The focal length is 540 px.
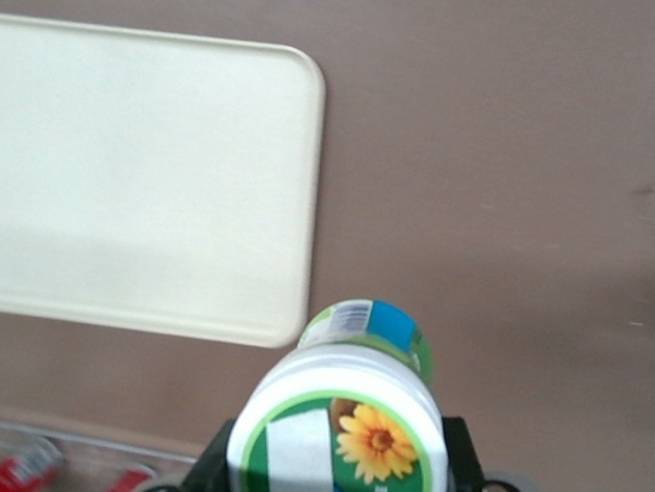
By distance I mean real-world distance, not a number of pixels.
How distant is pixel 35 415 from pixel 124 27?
397 mm

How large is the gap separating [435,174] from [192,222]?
0.738 feet

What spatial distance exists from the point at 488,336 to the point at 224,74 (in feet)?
1.085

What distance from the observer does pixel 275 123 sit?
0.477 metres

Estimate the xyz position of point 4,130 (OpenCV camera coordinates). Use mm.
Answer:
(-290, -104, 517)

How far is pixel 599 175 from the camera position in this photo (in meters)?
0.445

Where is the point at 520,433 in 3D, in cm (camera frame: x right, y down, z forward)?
(18.7, 18.2, 50.9)

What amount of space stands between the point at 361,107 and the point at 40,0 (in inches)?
11.39

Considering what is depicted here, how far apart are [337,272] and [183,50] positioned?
234mm

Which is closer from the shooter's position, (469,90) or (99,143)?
(469,90)

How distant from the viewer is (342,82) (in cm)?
46.2

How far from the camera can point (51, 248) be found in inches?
21.18

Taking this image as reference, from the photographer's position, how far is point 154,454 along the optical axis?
571 millimetres

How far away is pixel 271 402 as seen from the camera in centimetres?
13.0

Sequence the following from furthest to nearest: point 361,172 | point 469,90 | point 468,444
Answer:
point 361,172 > point 469,90 > point 468,444

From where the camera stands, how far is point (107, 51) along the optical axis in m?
0.487

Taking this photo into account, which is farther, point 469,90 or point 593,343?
point 593,343

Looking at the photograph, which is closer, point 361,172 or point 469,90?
point 469,90

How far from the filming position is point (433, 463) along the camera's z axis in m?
0.126

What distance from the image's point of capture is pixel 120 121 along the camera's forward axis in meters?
0.499

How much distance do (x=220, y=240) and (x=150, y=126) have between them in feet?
0.385

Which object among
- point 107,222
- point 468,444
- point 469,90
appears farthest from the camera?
point 107,222

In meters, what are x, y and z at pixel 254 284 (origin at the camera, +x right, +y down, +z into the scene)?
(-0.067, 0.035, 0.514)
